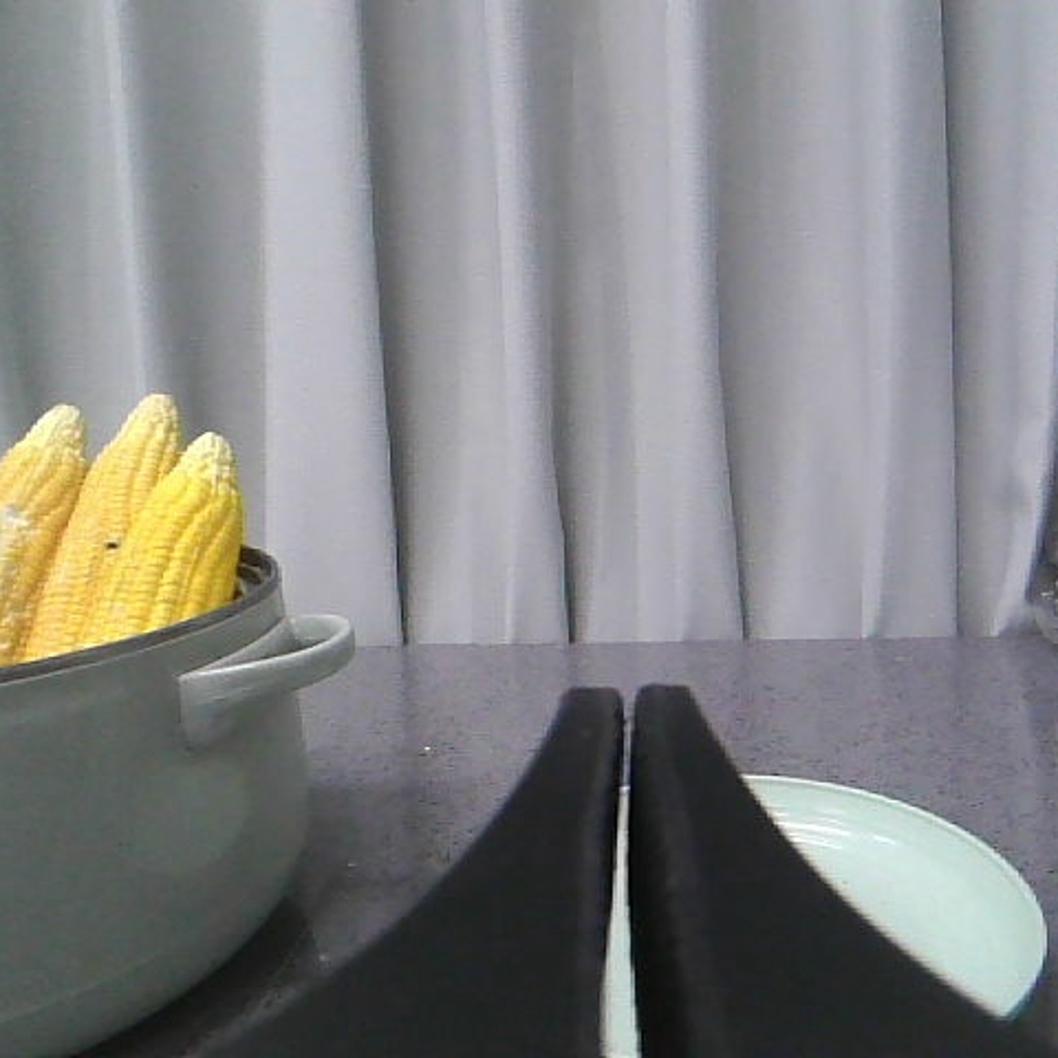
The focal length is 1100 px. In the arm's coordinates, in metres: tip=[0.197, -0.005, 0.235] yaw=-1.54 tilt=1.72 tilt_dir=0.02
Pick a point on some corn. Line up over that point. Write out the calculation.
Corn: pixel (78, 527)
Where the gripper would land: below the image
Offset right in the image ≈ -0.224 m
Offset up in the image ≈ 0.334 m
Image right, in the arm's axes = (cos(yaw), sin(yaw)) = (cos(-1.54), sin(-1.54)) = (0.031, -1.000)
Image up, in the arm's axes = (-sin(yaw), cos(yaw)) = (1.000, 0.031)
Move = offset right · image right + offset up · image up = -0.224 · (0.031, -1.000) + 0.334 · (1.000, 0.031) = (0.327, 0.234) m
Goal = tip + move = (0.197, -0.005) + (0.327, 0.234) = (0.524, 0.229) m
Length of the move = √(0.327² + 0.234²) = 0.402 m
Lined up to begin with (within 0.02 m)? 0.402 ≥ 0.02, so no
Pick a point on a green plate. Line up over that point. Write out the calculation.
Green plate: pixel (895, 895)
Where the gripper would land: below the image
Offset right in the image ≈ 0.093 m
Offset up in the image ≈ 0.255 m
Image right, in the arm's axes = (cos(yaw), sin(yaw)) = (cos(-1.54), sin(-1.54)) = (0.031, -1.000)
Image up, in the arm's axes = (-sin(yaw), cos(yaw)) = (1.000, 0.031)
Move = offset right · image right + offset up · image up = 0.093 · (0.031, -1.000) + 0.255 · (1.000, 0.031) = (0.258, -0.085) m
Goal = tip + move = (0.197, -0.005) + (0.258, -0.085) = (0.455, -0.090) m
Length of the move = √(0.258² + (-0.085)²) = 0.272 m
Lined up to begin with (within 0.02 m)? 0.272 ≥ 0.02, so no
